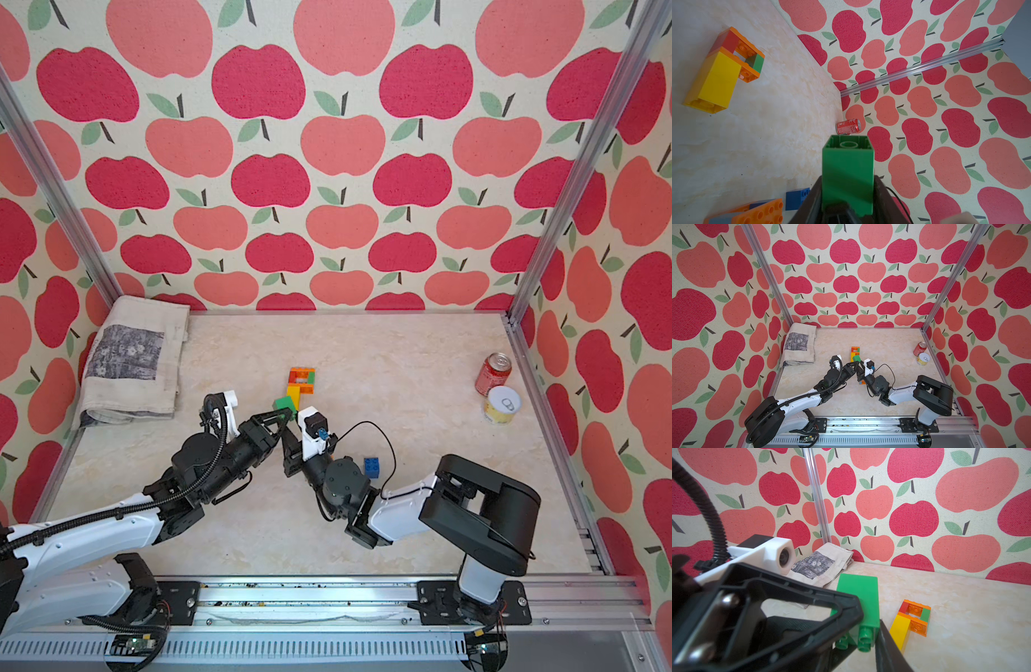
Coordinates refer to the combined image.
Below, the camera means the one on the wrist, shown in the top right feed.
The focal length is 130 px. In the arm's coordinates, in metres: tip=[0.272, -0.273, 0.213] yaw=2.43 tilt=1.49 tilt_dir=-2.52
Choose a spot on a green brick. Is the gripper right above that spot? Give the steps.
Green brick: at (848, 161)
Where the gripper would land: (678, 207)
Offset right in the image: about -0.027 m, ignoring height (the point only appears right of the landing spot because of the viewpoint)
Offset up in the image: about -0.001 m
Image right, in the arm's axes = (cos(yaw), sin(yaw)) = (cos(2.43), sin(2.43)) = (-0.757, 0.653)
Image up, in the arm's axes = (-sin(yaw), cos(yaw)) = (-0.653, -0.757)
Move = offset right * image right + offset up * image up = -0.027 * (-0.757, 0.653) + (-0.001) * (-0.653, -0.757) = (0.021, -0.017) m
Goal = tip + move = (0.272, -0.273) + (0.021, -0.017) = (0.293, -0.290) m
Length of the move = sqrt(0.021^2 + (-0.017)^2) = 0.027 m
Lined up (within 0.02 m)? 0.027 >= 0.02, so no
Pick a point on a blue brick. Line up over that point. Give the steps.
Blue brick: at (796, 198)
Where the gripper would land: (678, 207)
Offset right in the image: about 0.151 m
Offset up in the image: about 0.043 m
Image right, in the arm's axes = (cos(yaw), sin(yaw)) = (cos(2.43), sin(2.43)) = (-0.757, 0.653)
Image up, in the arm's axes = (-sin(yaw), cos(yaw)) = (-0.653, -0.757)
Move = offset right * image right + offset up * image up = 0.151 * (-0.757, 0.653) + 0.043 * (-0.653, -0.757) = (-0.142, 0.066) m
Goal = tip + move = (0.272, -0.273) + (-0.142, 0.066) = (0.130, -0.207) m
Length of the move = sqrt((-0.142)^2 + 0.066^2) = 0.157 m
Lined up to begin with (within 0.02 m)? 0.157 >= 0.02, so no
